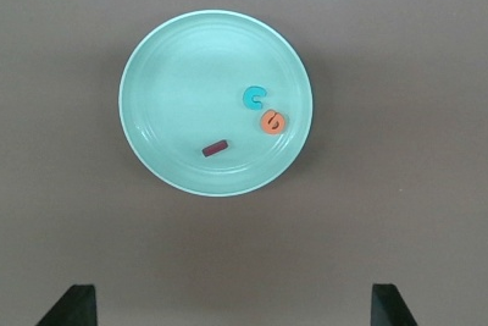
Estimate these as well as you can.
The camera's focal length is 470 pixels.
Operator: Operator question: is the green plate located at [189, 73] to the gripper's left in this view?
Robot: yes
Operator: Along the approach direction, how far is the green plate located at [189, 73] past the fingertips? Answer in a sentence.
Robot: The forward offset of the green plate located at [189, 73] from the gripper's fingertips along the gripper's pointing direction is 339 millimetres.
